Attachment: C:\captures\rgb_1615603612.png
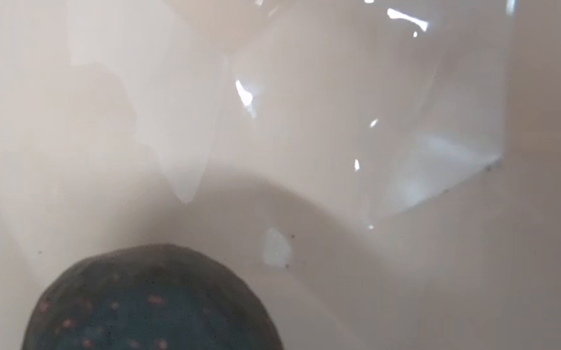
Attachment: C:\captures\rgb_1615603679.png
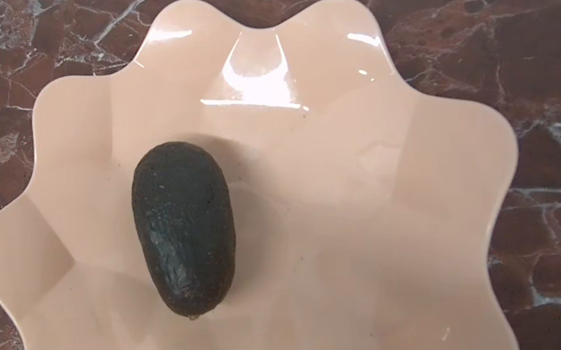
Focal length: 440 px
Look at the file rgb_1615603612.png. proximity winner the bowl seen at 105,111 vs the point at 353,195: the bowl seen at 105,111
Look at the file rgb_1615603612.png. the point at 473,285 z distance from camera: 123 millimetres
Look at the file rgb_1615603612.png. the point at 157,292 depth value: 69 millimetres
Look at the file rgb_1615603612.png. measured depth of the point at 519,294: 122 millimetres
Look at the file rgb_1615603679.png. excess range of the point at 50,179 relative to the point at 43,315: 33 millimetres
